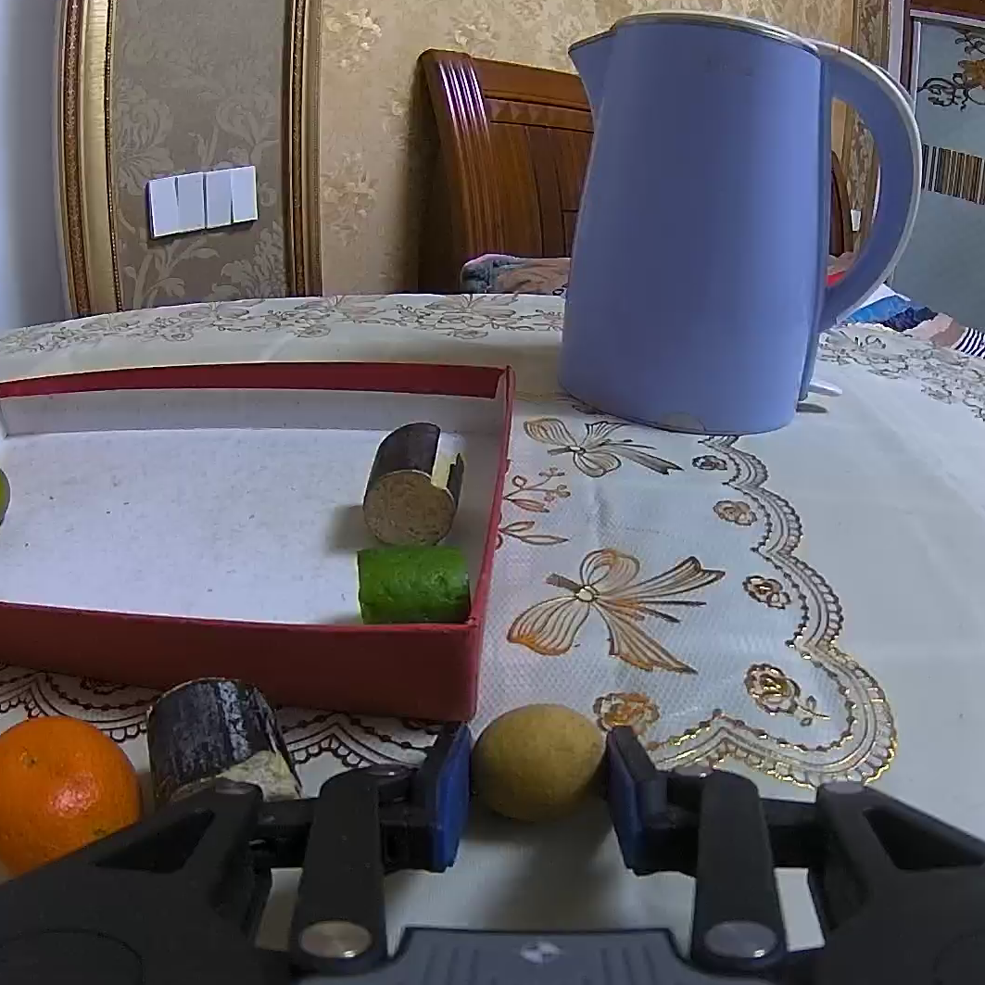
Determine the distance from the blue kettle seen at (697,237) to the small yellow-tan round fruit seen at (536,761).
29.0 centimetres.

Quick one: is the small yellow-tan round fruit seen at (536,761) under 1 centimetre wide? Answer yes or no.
No.

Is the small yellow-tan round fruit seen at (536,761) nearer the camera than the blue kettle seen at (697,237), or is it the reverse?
The small yellow-tan round fruit.

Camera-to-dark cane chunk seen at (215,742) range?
13.3 centimetres.

